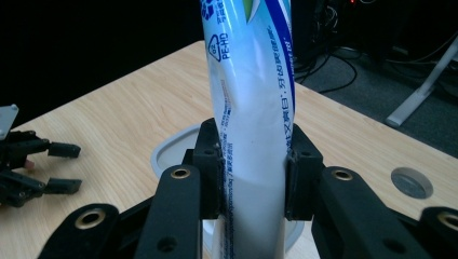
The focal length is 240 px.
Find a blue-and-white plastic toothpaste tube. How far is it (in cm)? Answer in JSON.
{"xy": [246, 24], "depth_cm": 7.2}
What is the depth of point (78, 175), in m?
0.35
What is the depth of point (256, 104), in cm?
7.5
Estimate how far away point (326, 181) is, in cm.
7.1
